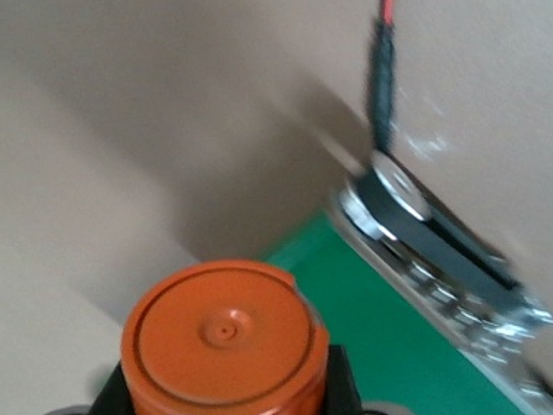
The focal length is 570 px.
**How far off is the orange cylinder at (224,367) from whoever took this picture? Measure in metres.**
Maybe 0.121 m.

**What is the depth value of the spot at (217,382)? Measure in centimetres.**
Its depth is about 11.8 cm.

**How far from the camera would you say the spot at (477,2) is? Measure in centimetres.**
The spot at (477,2) sits about 22.7 cm away.

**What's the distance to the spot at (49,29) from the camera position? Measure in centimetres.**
Roughly 25.3 cm from the viewpoint.

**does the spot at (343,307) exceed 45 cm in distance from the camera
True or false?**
false

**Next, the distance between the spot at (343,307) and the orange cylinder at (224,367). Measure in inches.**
roughly 4.5 in

